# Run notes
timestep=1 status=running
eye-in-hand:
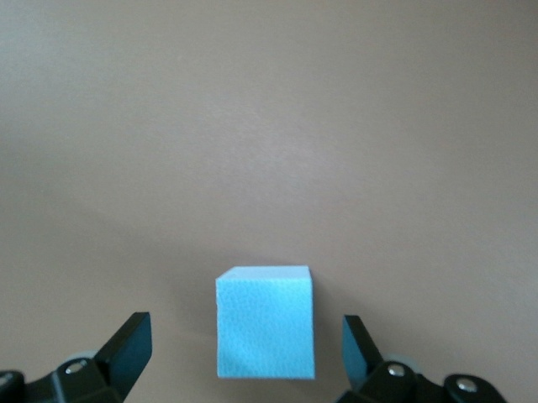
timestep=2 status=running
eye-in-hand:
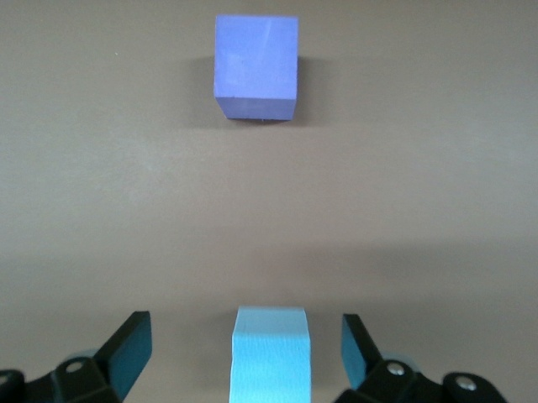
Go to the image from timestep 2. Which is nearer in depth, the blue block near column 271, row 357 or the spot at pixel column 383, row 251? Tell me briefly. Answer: The blue block near column 271, row 357, I think.
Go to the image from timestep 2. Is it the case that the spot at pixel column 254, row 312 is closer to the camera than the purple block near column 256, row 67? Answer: No
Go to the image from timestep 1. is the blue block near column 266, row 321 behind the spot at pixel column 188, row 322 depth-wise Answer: No
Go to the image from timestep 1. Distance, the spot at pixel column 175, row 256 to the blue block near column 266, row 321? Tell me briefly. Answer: Roughly 11.3 cm in a straight line.
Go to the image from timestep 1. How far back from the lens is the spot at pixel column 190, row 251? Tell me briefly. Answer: 26.3 cm, roughly.
